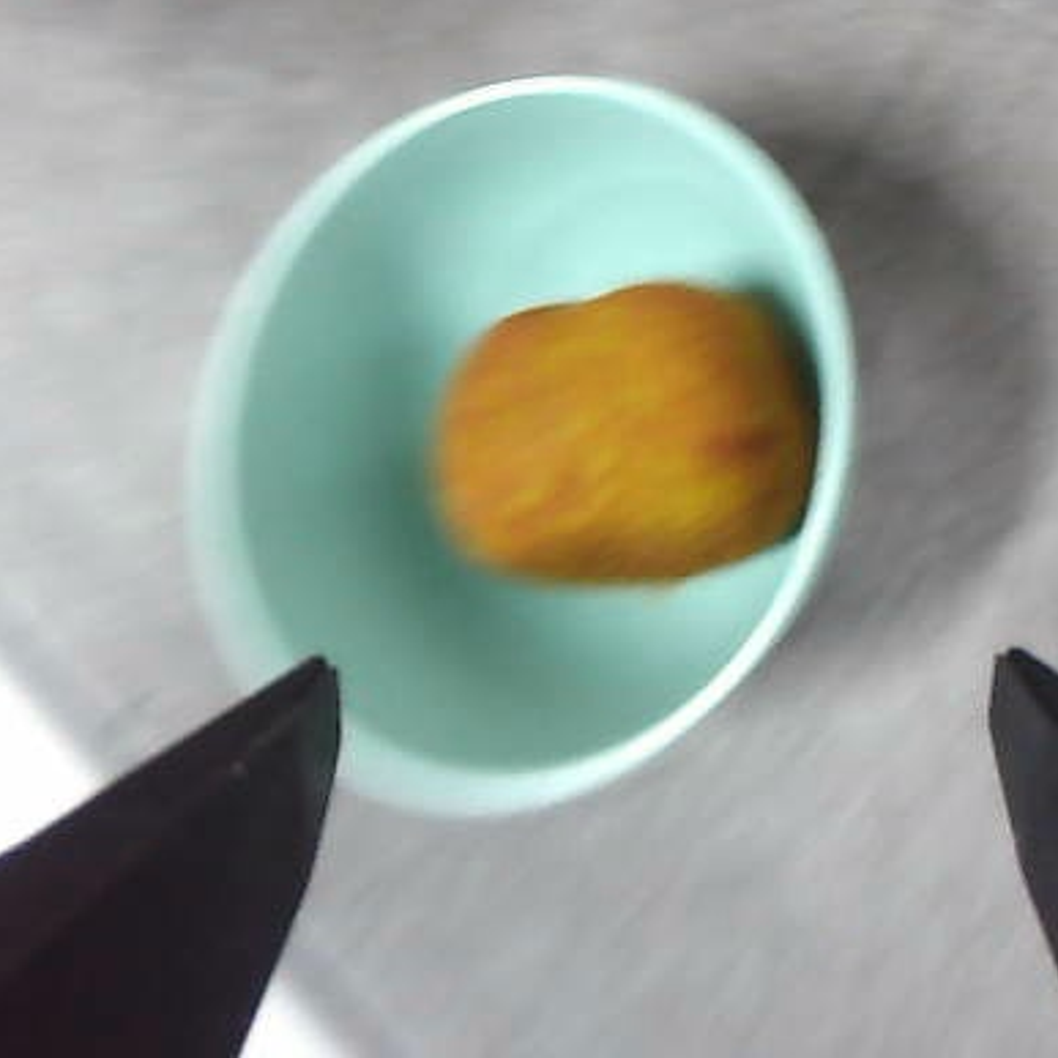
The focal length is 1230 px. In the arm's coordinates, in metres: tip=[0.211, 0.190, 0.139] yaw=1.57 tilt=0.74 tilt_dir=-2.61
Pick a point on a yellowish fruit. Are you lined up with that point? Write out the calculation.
Yellowish fruit: pixel (630, 433)
Spot straight below the gripper: (931, 706)
Offset right in the image: about -0.037 m
Offset up in the image: about 0.044 m
Image right, in the arm's axes = (cos(yaw), sin(yaw)) = (cos(1.57), sin(1.57)) = (0.001, 1.000)
Image up, in the arm's axes = (-sin(yaw), cos(yaw)) = (-1.000, 0.001)
Move = offset right * image right + offset up * image up = -0.037 * (0.001, 1.000) + 0.044 * (-1.000, 0.001) = (-0.044, -0.037) m
Target = tip + move = (0.211, 0.190) + (-0.044, -0.037) = (0.167, 0.153) m
Distance to move = sqrt((-0.044)^2 + (-0.037)^2) = 0.057 m
Lined up (within 0.02 m)? 0.057 >= 0.02, so no
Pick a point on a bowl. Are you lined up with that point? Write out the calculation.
Bowl: pixel (329, 457)
Spot straight below the gripper: (931, 706)
Offset right in the image: about -0.103 m
Offset up in the image: about 0.046 m
Image right, in the arm's axes = (cos(yaw), sin(yaw)) = (cos(1.57), sin(1.57)) = (0.001, 1.000)
Image up, in the arm's axes = (-sin(yaw), cos(yaw)) = (-1.000, 0.001)
Move = offset right * image right + offset up * image up = -0.103 * (0.001, 1.000) + 0.046 * (-1.000, 0.001) = (-0.046, -0.103) m
Target = tip + move = (0.211, 0.190) + (-0.046, -0.103) = (0.165, 0.087) m
Distance to move = sqrt((-0.046)^2 + (-0.103)^2) = 0.113 m
Lined up (within 0.02 m)? 0.113 >= 0.02, so no
